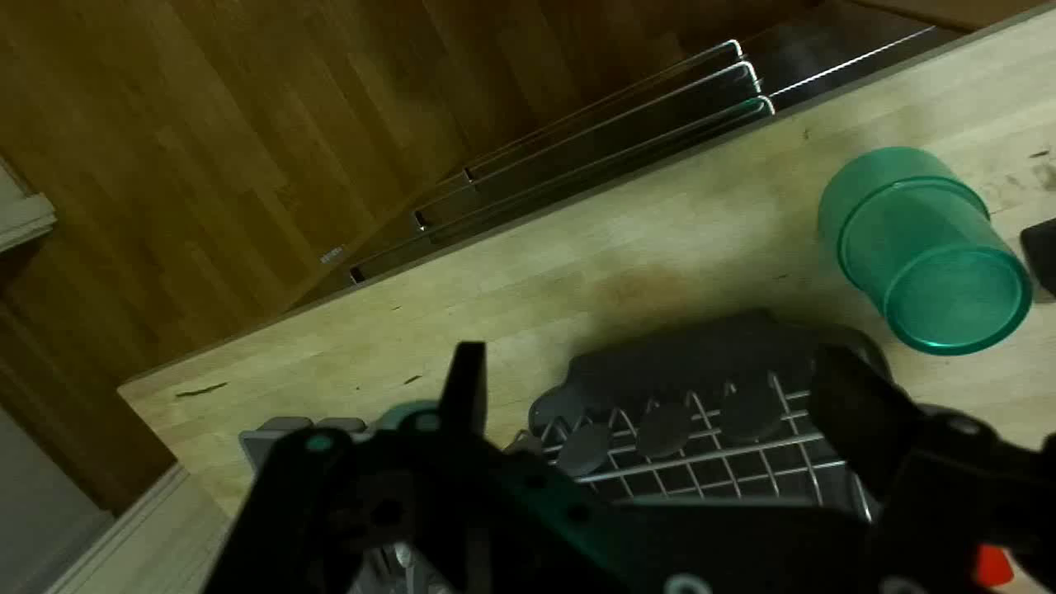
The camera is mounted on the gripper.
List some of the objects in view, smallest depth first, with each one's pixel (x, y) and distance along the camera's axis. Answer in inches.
green plastic cup: [897, 222]; 13.6 in
black plastic object: [752, 409]; 15.3 in
black plastic object: [664, 430]; 16.5 in
black plastic object: [586, 449]; 17.3 in
black plastic object: [700, 357]; 18.8 in
metal wire rack: [795, 462]; 19.1 in

